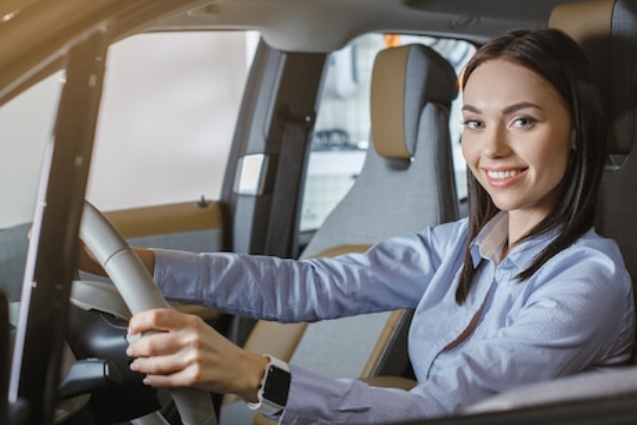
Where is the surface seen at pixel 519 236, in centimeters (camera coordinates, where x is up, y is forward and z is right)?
(-4, 173, 35)

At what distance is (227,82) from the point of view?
3.82m

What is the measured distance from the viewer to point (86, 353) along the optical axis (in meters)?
1.45

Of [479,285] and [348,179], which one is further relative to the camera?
[348,179]

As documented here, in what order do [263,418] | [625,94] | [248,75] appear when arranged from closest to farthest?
[625,94] → [263,418] → [248,75]

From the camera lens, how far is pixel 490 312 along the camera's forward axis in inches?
66.3

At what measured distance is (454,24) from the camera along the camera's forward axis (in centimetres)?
308

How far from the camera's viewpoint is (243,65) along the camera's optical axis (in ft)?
11.6

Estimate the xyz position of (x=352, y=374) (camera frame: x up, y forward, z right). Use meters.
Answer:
(-0.40, 2.50, 0.08)

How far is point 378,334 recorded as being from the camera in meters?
2.47

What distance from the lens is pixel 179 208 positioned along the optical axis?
309 centimetres

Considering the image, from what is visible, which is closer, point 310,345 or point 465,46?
point 310,345

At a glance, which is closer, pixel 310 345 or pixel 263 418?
pixel 263 418

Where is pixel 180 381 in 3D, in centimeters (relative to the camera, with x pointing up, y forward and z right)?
(-21, 125, -17)

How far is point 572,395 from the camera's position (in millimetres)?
970

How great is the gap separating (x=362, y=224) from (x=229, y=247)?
63 cm

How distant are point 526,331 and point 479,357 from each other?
3.3 inches

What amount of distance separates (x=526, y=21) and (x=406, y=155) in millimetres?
764

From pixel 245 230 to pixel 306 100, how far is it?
1.50 ft

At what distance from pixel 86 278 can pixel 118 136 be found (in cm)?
252

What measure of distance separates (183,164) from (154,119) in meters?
0.24

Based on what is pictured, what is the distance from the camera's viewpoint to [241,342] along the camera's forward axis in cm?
284

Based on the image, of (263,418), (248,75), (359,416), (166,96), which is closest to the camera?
(359,416)
